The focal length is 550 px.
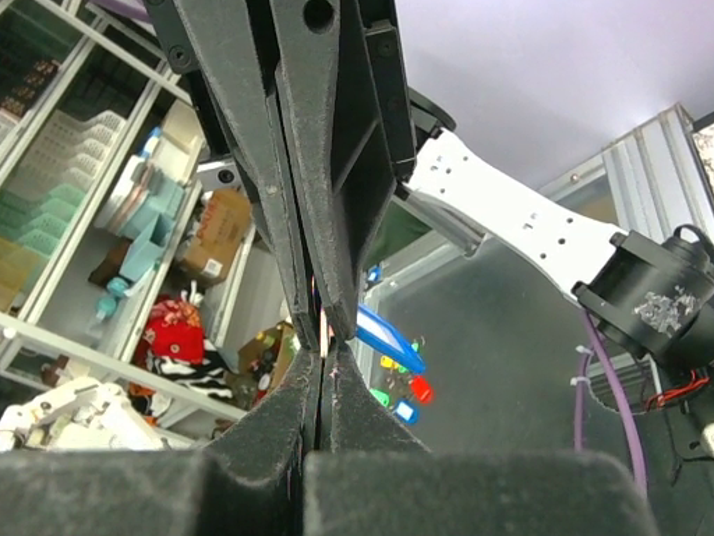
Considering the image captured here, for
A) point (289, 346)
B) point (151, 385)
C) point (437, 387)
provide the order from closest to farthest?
1. point (437, 387)
2. point (151, 385)
3. point (289, 346)

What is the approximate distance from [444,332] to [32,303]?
150.5cm

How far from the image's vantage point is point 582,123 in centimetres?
66.2

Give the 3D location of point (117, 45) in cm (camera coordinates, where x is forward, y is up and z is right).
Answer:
(240.0, 97.8, -105.2)

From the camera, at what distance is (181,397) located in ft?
6.326

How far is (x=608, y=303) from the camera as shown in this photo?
1.314ft

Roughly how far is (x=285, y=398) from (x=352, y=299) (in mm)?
44

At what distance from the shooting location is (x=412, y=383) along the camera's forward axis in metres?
0.723

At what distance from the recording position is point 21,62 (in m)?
2.206

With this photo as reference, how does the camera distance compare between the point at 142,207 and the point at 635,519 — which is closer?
the point at 635,519

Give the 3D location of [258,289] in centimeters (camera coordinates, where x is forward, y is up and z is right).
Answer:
(265.4, -10.5, -47.7)

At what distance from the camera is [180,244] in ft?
7.384

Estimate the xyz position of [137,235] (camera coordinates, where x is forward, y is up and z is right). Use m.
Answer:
(2.204, 0.132, -0.889)

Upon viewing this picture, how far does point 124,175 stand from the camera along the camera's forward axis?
2142 mm

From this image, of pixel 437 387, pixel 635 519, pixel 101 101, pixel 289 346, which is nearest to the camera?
pixel 635 519

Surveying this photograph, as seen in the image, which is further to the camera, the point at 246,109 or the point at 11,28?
the point at 11,28

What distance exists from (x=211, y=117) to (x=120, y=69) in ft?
8.777

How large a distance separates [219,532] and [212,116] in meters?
0.166

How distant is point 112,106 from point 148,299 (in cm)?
105.5

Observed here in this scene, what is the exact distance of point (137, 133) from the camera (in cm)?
232.0

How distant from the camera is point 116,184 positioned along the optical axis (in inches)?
84.49

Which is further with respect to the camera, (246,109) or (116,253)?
(116,253)

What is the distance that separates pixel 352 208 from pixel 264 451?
0.336ft
